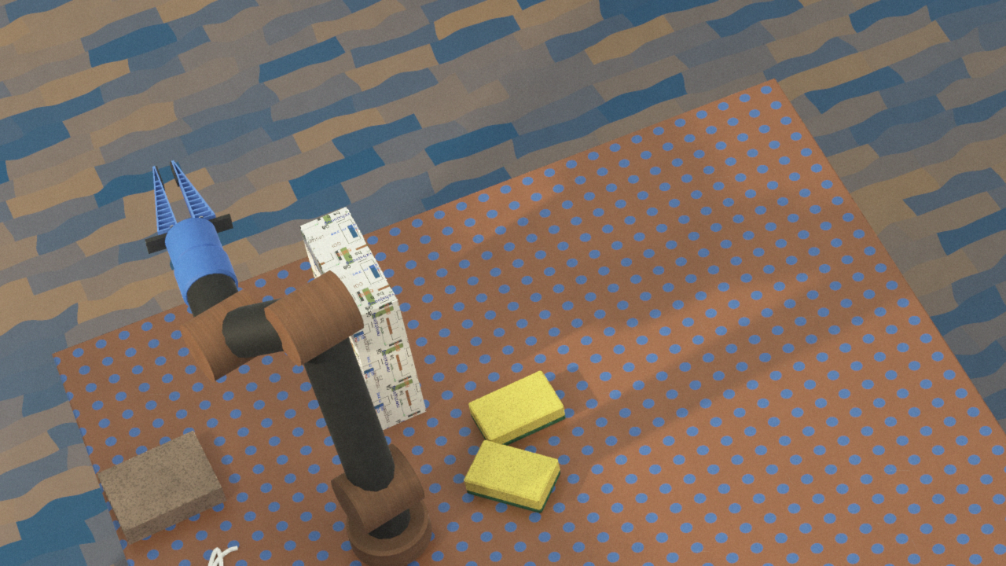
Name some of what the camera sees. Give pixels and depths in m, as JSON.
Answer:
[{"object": "sponge", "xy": [512, 476], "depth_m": 3.178}]

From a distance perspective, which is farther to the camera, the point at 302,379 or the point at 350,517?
the point at 302,379

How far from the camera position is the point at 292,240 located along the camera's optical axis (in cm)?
448.8

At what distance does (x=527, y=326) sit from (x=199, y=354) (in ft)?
1.617

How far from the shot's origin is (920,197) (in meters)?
4.372

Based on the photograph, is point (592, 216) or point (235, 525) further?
point (592, 216)

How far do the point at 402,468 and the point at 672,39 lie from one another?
1.736m

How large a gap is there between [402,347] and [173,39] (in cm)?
176.4

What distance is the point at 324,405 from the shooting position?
2.987 metres

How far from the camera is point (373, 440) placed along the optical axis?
9.942ft

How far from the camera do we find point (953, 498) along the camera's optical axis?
3.114 m

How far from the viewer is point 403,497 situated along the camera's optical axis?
3086mm

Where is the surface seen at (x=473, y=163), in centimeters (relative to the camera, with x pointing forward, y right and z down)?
(454.2, -4.8, -19.5)

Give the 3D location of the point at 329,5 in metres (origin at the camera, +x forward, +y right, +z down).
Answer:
(4.818, -0.300, -0.480)

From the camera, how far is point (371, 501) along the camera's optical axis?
307.1cm

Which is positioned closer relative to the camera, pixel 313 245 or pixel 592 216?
pixel 313 245

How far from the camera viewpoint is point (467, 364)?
3325mm

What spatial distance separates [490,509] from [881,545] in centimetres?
44.7
